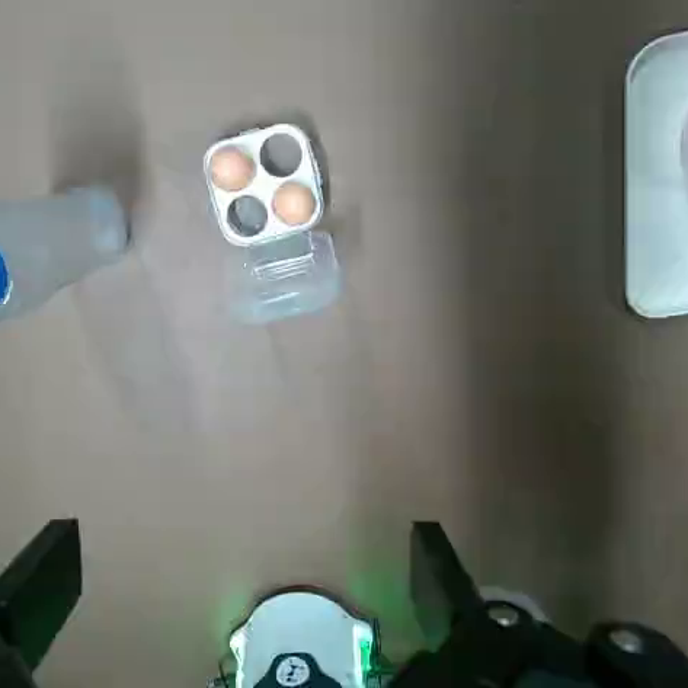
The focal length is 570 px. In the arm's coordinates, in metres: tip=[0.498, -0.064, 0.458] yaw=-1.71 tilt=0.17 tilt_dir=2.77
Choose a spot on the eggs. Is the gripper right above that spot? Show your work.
Eggs: at (294, 204)
Spot straight below the gripper: (291, 289)
Error right in the picture ≈ 0.001 m
Error up in the picture ≈ 0.067 m
Picture right, in the arm's axes = (cos(yaw), sin(yaw)) = (cos(-1.71), sin(-1.71)) = (-0.139, -0.990)
Picture up, in the arm's axes = (-sin(yaw), cos(yaw)) = (0.990, -0.139)
Move = error right × picture right + error up × picture up = 0.001 × (-0.139, -0.990) + 0.067 × (0.990, -0.139) = (0.066, -0.010) m
Goal = tip + move = (0.498, -0.064) + (0.066, -0.010) = (0.564, -0.074) m
Length of the move = √(0.066² + (-0.010)²) = 0.067 m
Lined up (within 0.02 m)? 0.067 ≥ 0.02, so no
